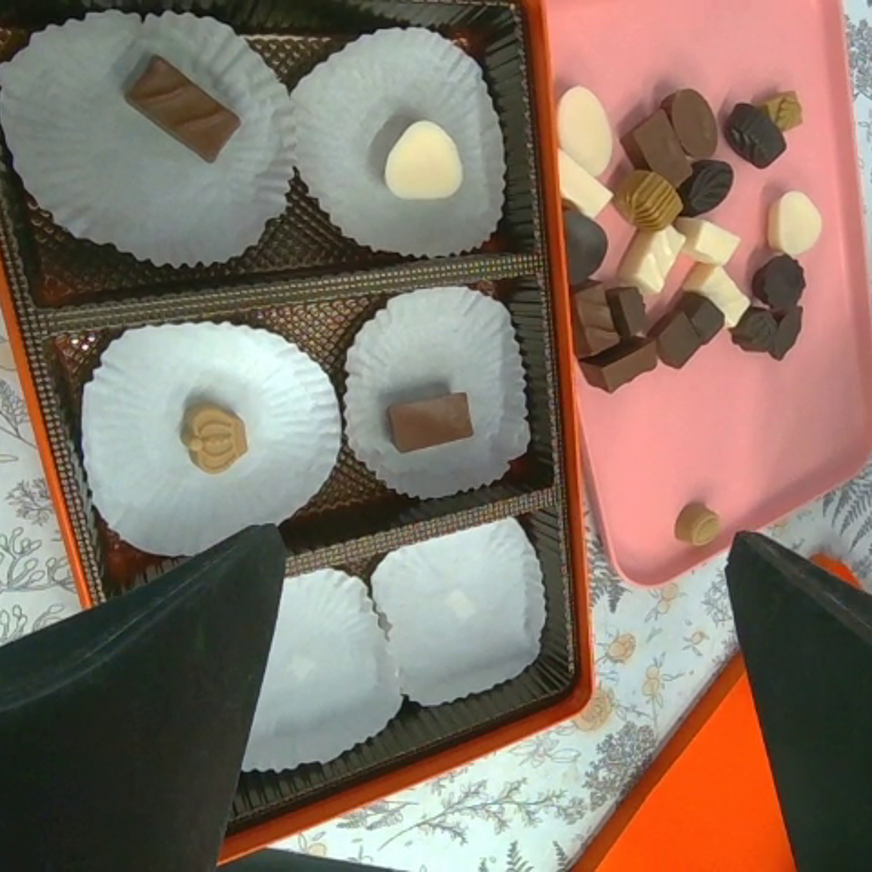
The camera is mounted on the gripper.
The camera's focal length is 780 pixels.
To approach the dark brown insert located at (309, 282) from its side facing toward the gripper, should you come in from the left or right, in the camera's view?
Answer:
right
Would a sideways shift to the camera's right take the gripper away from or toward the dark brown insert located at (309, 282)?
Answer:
away from
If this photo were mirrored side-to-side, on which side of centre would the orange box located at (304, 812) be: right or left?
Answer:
right
